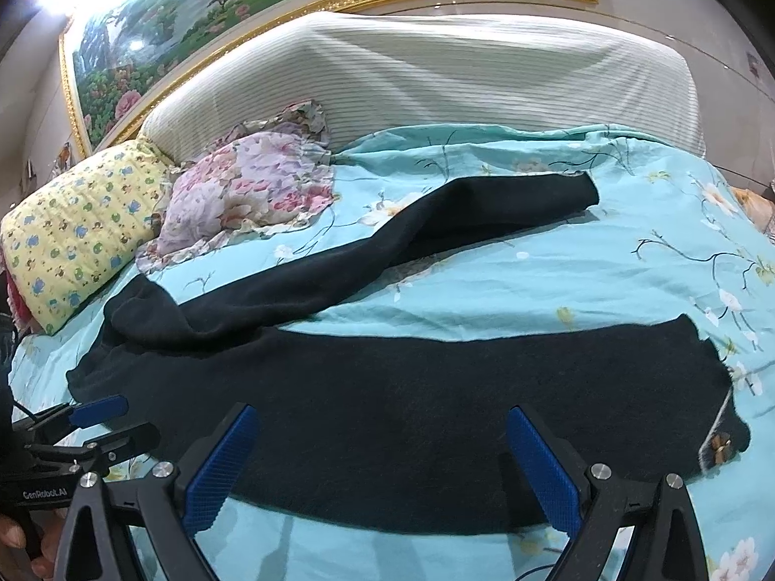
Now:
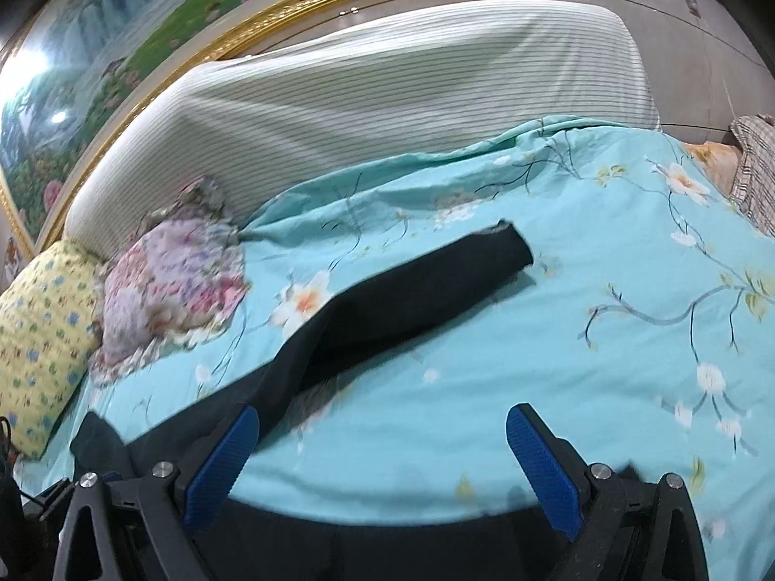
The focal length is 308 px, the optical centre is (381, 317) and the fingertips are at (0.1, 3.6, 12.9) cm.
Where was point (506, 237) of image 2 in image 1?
[581, 181]
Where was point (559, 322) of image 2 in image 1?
[617, 241]
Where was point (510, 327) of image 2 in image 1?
[580, 237]
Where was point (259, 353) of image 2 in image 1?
[352, 237]
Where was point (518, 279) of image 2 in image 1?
[585, 214]
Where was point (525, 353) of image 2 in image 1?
[593, 252]
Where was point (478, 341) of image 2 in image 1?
[557, 241]
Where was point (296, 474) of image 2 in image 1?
[395, 311]
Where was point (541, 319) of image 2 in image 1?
[604, 237]
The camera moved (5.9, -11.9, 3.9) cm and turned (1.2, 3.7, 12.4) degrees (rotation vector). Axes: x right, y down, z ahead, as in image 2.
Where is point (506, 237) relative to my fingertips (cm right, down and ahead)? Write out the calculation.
In image 1: (581, 181)
Lens distortion: too large to triangulate
Depth: about 23.2 cm
Right of the camera: about 10.2 cm
Down from the camera: about -6.5 cm
Offset = (right, down, depth) - fingertips = (10.2, -6.5, 23.2) - (0.1, 3.6, 12.9) = (10.1, -10.1, 10.3) cm
Between the fingers? no
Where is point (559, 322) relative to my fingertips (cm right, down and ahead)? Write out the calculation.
In image 1: (617, 241)
Lens distortion: too large to triangulate
Depth: about 20.5 cm
Right of the camera: about 13.4 cm
Down from the camera: about 0.4 cm
Offset = (right, down, depth) - fingertips = (13.4, 0.4, 20.5) - (0.1, 3.6, 12.9) = (13.3, -3.2, 7.6) cm
Between the fingers? no
